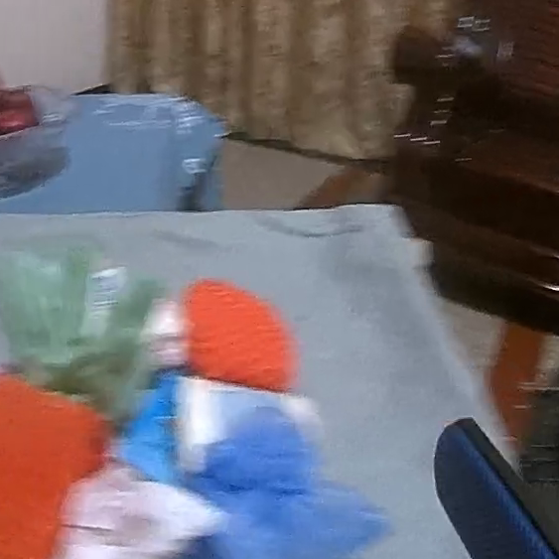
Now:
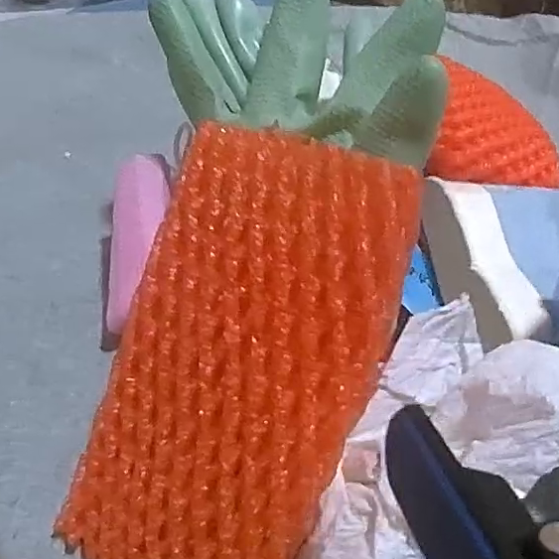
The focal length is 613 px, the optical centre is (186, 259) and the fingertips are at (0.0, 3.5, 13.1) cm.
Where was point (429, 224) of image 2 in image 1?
[172, 411]
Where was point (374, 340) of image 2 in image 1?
[74, 488]
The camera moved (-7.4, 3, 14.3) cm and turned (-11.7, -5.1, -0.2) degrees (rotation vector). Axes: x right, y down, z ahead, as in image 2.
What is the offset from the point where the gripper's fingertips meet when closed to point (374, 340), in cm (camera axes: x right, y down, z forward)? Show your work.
Match in image 1: (74, 488)
Lens distortion: too large to triangulate
Estimated depth ~ 13.7 cm
Right of the camera ~ 4.4 cm
Down from the camera ~ 1.9 cm
From the fingertips = (right, down, depth) - fingertips = (4.4, 1.9, 13.7) - (0.0, 3.5, 13.1) = (4.4, -1.6, 0.6) cm
Would the fingertips close on that exact spot? maybe
